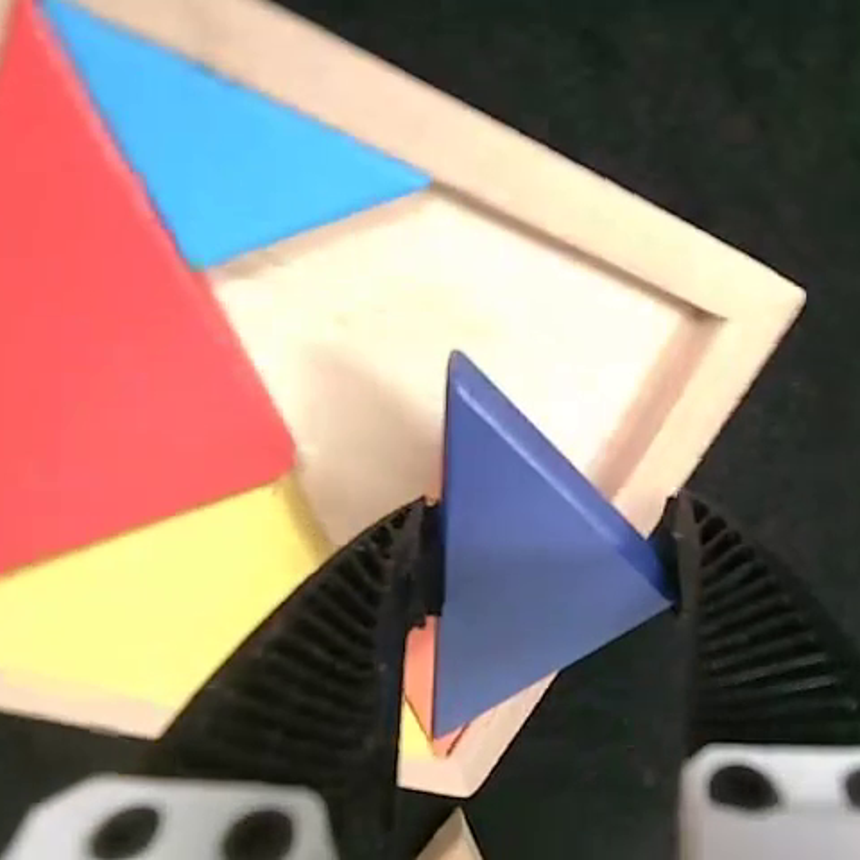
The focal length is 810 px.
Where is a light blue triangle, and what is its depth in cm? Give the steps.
Pixel: (228, 153)
Edge pixels: (169, 229), (239, 85)
Span in pixels = √((239 - 169)² + (229 - 85)²) = 160 px
Physical span ≈ 2.1 cm
Depth = focal length × physical span / span in pixels = 810 × 2.1 / 160 = 10.6 cm
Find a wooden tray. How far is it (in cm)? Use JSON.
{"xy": [584, 214], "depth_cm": 12.5}
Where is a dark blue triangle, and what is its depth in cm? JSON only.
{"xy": [522, 556], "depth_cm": 12.0}
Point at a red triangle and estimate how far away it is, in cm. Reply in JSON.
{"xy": [103, 321], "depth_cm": 11.5}
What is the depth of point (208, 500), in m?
0.133
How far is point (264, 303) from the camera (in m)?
0.124
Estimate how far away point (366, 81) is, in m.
0.110
